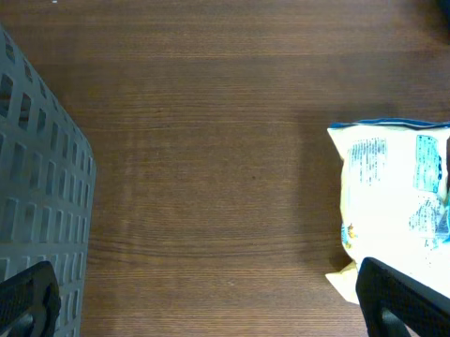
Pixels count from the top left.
How far is the grey basket at (3, 177) beyond where the jaws currently end, along the gripper axis? Measure in cm. Answer in a sentence. The approach depth from the fingertips to the grey basket at (3, 177) is about 8.4 cm.
The grey basket at (3, 177) sits on which side of the fingers, left or right? Answer in a sentence. Horizontally, the grey basket at (3, 177) is offset from the gripper to the left.
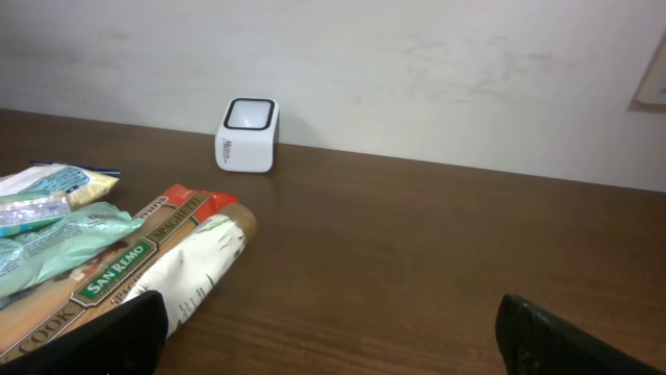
How far is the green packet at (45, 251) beyond where the jaws currently end, along the gripper axis? Measure in cm. Answer in a sentence. The approach depth from the fingertips to the green packet at (45, 251) is about 15.6 cm.
The green packet at (45, 251) sits on which side of the fingers, left or right? Answer in a sentence. Horizontally, the green packet at (45, 251) is offset from the gripper to the left.
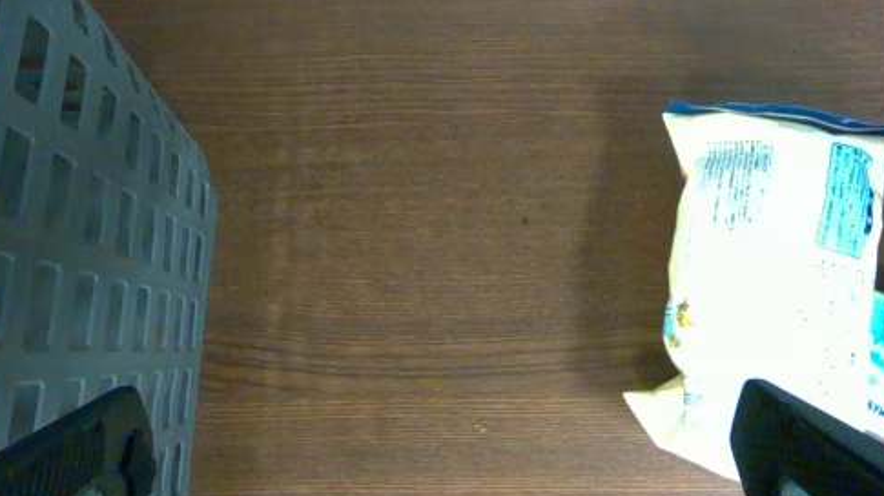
How far is the grey perforated basket at (39, 203) beyond where the jaws currently end, along the gripper axis? Measure in cm. Answer in a sentence. The approach depth from the fingertips to the grey perforated basket at (39, 203) is about 9.4 cm.
The grey perforated basket at (39, 203) sits on which side of the fingers, left or right? Answer in a sentence. Horizontally, the grey perforated basket at (39, 203) is offset from the gripper to the left.
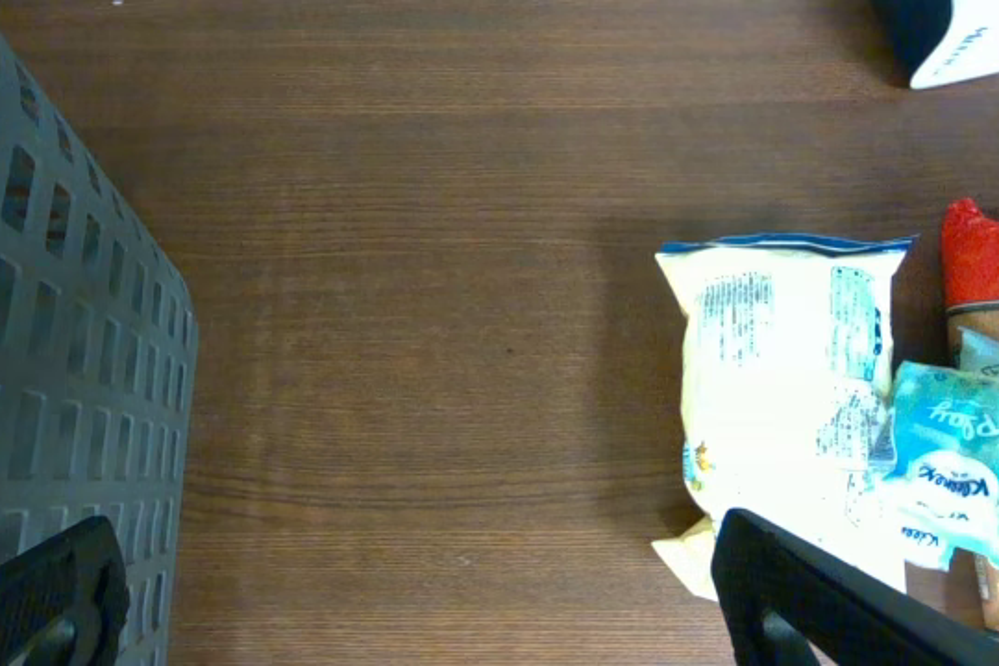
How far is the grey basket at (15, 335) beyond where the jaws currently end, along the gripper axis? Measure in cm. Answer in a sentence. The approach depth from the fingertips to the grey basket at (15, 335) is about 8.5 cm.
The grey basket at (15, 335) sits on which side of the fingers, left or right? Answer in a sentence. Horizontally, the grey basket at (15, 335) is offset from the gripper to the left.
